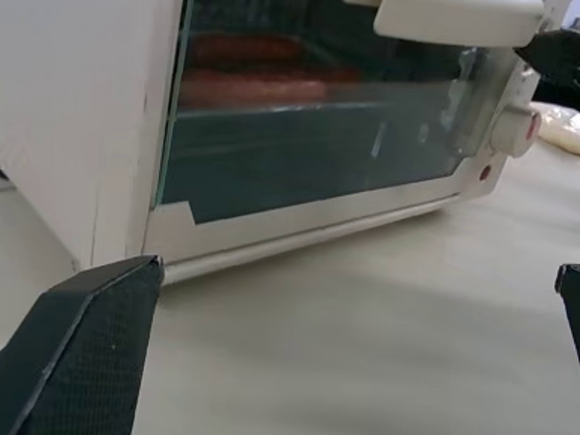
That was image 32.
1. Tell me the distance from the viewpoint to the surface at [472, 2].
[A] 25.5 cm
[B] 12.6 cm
[A] 25.5 cm
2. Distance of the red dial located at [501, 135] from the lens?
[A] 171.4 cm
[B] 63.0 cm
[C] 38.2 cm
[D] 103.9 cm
[C] 38.2 cm
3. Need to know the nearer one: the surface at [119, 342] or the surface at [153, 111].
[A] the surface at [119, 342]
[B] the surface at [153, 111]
[A] the surface at [119, 342]
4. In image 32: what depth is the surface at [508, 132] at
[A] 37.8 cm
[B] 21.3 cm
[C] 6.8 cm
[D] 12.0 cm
[A] 37.8 cm
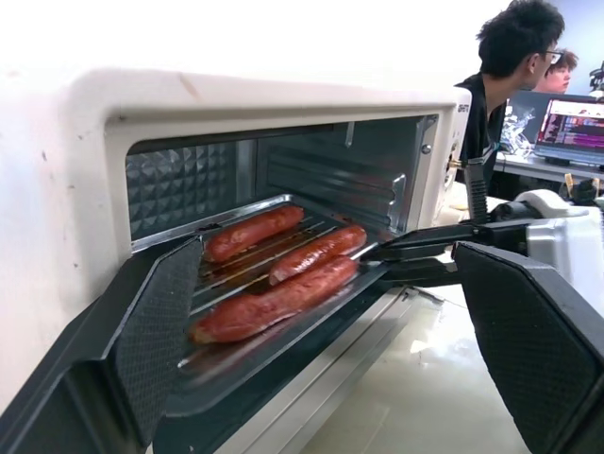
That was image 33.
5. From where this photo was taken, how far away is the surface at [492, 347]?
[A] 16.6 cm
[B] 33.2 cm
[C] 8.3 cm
[C] 8.3 cm
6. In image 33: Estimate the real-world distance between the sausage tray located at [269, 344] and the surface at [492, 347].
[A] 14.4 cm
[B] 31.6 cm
[A] 14.4 cm
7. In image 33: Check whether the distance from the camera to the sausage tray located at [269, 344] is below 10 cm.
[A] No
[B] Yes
[A] No
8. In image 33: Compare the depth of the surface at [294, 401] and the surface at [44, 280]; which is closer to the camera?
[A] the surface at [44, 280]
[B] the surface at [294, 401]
[A] the surface at [44, 280]
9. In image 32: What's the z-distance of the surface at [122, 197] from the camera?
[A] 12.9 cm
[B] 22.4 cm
[B] 22.4 cm
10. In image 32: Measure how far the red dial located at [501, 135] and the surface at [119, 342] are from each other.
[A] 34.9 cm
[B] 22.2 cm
[A] 34.9 cm
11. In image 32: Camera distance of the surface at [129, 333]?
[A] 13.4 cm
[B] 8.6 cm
[B] 8.6 cm
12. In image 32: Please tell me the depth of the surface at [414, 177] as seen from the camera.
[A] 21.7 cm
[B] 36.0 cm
[B] 36.0 cm
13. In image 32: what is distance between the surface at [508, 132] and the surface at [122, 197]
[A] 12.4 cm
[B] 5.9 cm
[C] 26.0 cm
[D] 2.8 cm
[C] 26.0 cm
